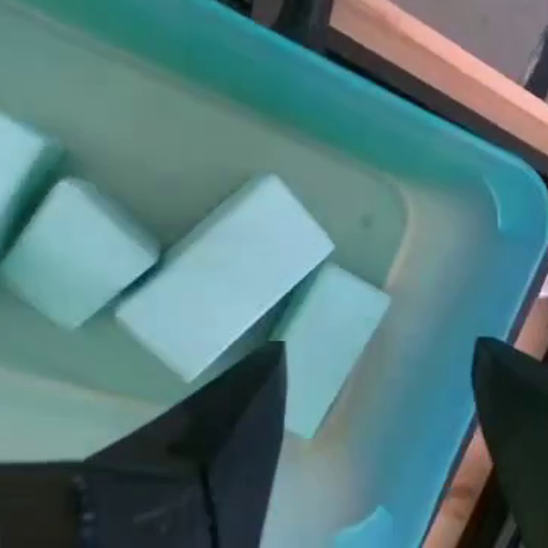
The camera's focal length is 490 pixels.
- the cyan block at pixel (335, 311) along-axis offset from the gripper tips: 5.8 centimeters
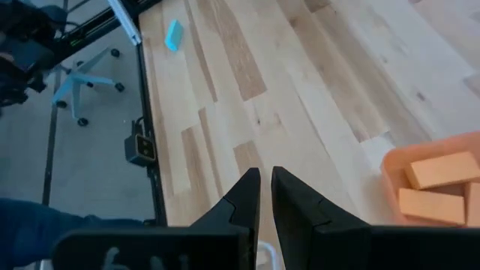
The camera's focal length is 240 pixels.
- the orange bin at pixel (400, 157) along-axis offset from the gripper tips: 15.6 centimeters
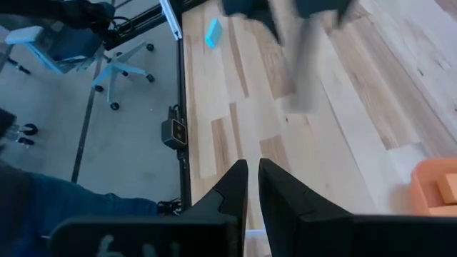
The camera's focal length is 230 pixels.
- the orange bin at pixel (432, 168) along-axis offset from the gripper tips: 13.8 centimeters
